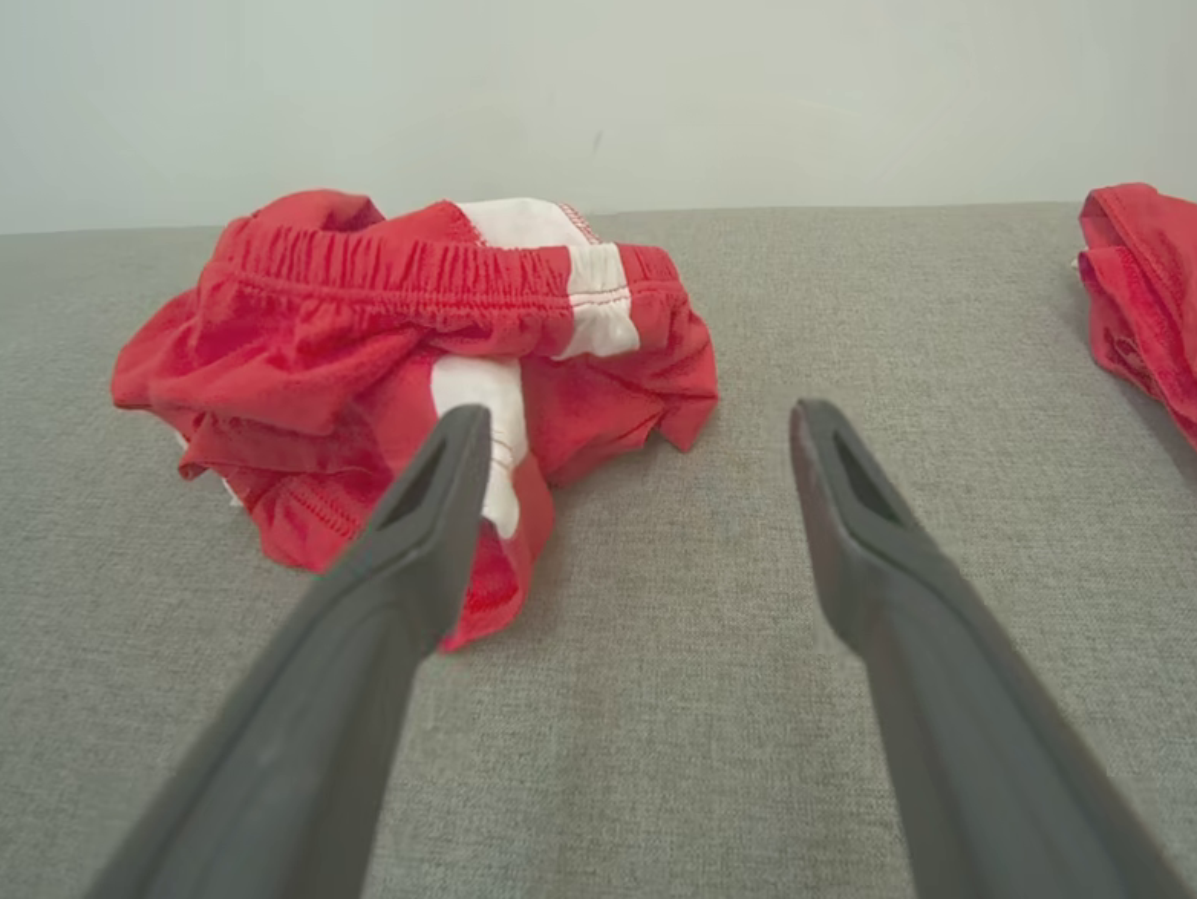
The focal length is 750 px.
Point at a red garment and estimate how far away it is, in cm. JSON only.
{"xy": [363, 322], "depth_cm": 18.7}
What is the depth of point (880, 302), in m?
0.33
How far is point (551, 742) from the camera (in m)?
0.18
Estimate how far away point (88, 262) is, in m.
0.44
